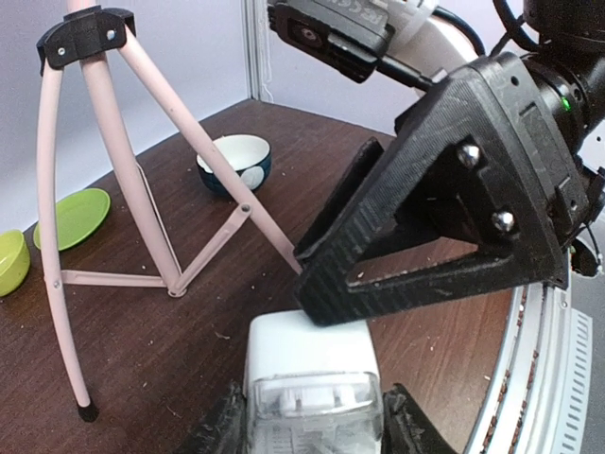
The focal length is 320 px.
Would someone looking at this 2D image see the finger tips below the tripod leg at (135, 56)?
yes
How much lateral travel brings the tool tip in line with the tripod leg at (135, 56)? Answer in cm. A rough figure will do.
11 cm left
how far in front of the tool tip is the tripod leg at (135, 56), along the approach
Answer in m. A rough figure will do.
about 0.12 m
